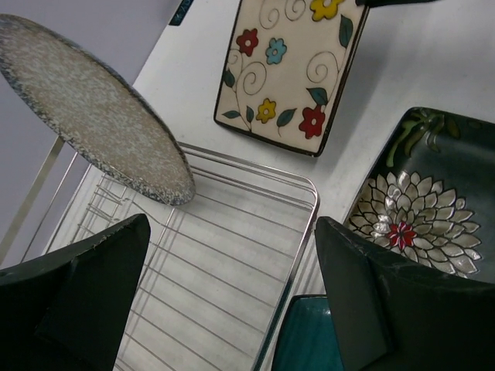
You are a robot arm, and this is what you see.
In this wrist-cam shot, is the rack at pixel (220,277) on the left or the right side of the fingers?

left

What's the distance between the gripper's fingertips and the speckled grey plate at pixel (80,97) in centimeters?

28.0 centimetres

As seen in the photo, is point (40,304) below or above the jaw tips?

below

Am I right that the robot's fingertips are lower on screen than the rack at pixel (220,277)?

no

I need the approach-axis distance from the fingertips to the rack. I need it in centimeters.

8.1 centimetres

